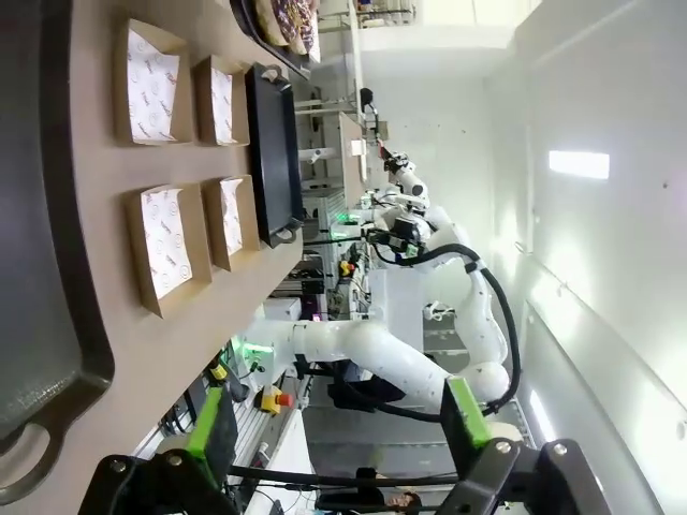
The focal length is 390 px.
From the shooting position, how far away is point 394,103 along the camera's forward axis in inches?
172.91

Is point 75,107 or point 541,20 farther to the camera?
point 541,20

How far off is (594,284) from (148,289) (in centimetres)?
288.8

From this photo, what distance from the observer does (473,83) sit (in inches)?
162.39

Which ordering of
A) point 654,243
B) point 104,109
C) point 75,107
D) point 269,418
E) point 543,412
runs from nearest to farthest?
1. point 75,107
2. point 104,109
3. point 269,418
4. point 654,243
5. point 543,412

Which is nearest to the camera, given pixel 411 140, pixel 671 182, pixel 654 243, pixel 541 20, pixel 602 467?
pixel 671 182

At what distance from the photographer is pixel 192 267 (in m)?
0.518

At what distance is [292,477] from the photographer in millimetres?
681

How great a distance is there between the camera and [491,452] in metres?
0.085

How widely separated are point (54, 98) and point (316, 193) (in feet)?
7.861

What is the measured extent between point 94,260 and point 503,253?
4622 millimetres

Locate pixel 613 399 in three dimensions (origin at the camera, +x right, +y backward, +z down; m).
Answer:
(1.825, -2.054, 0.924)

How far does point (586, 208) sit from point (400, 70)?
2.808 meters

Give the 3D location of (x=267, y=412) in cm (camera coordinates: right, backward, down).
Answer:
(-23.3, -113.8, 46.8)

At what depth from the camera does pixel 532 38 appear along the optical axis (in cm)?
288.2

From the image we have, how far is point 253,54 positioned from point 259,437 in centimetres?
104.0

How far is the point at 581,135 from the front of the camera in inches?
95.51

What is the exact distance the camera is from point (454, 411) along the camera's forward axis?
114 millimetres

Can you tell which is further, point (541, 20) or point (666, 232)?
point (541, 20)

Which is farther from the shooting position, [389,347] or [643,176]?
[643,176]

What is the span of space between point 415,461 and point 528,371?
148.3 cm

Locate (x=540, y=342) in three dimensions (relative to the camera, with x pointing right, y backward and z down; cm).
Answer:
(190.9, -336.6, 77.4)

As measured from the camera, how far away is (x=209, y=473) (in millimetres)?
88
